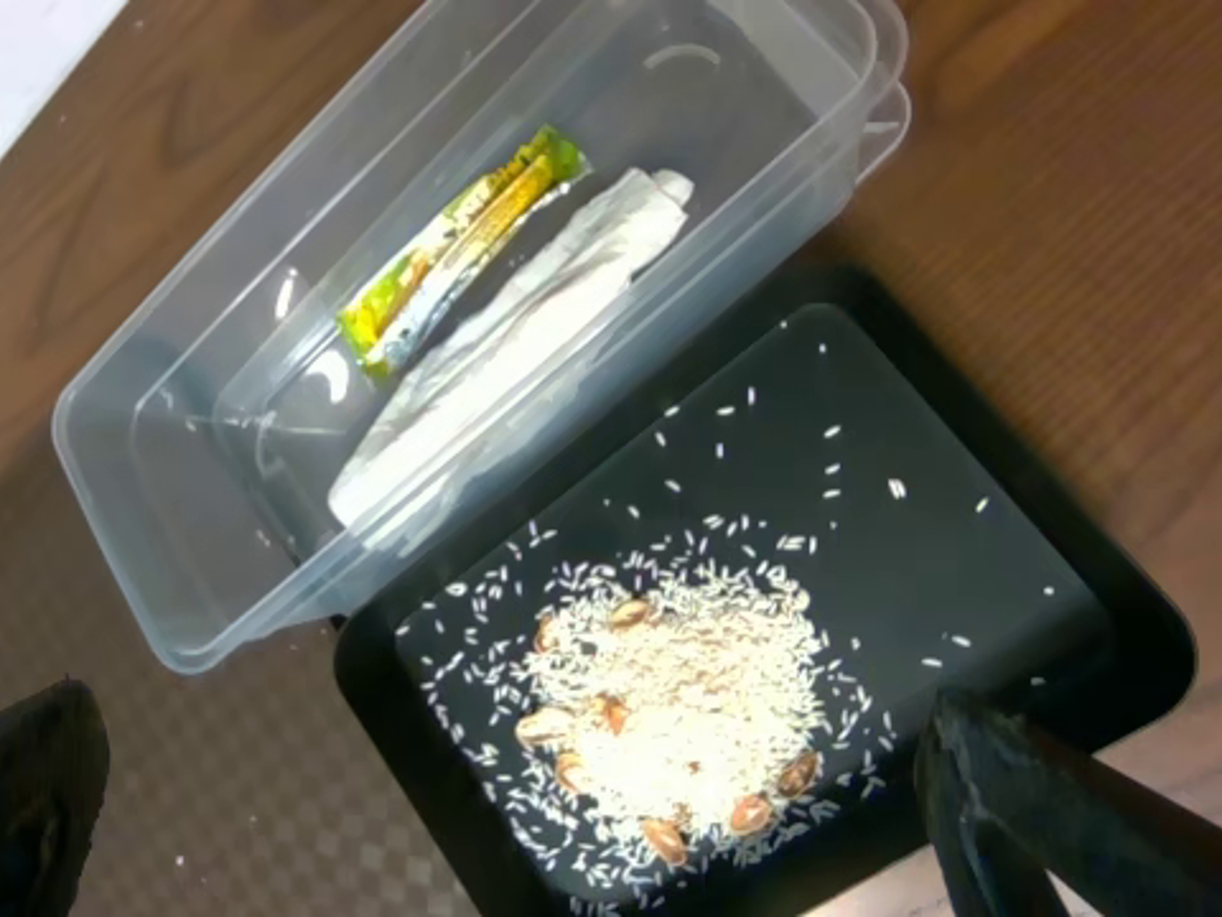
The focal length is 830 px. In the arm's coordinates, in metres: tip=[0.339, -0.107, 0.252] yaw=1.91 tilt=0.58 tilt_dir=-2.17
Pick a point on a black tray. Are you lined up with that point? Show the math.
Black tray: at (976, 561)
Spot straight below the gripper: (734, 561)
Offset right in the image ≈ 0.087 m
Offset up in the image ≈ 0.002 m
Image right, in the arm's axes = (cos(yaw), sin(yaw)) = (cos(1.91), sin(1.91)) = (-0.333, 0.943)
Image up, in the arm's axes = (-sin(yaw), cos(yaw)) = (-0.943, -0.333)
Move = offset right × image right + offset up × image up = 0.087 × (-0.333, 0.943) + 0.002 × (-0.943, -0.333) = (-0.031, 0.081) m
Target = tip + move = (0.339, -0.107) + (-0.031, 0.081) = (0.308, -0.026) m
Length of the move = √((-0.031)² + 0.081²) = 0.087 m
Lined up (within 0.02 m)? 0.087 ≥ 0.02, so no
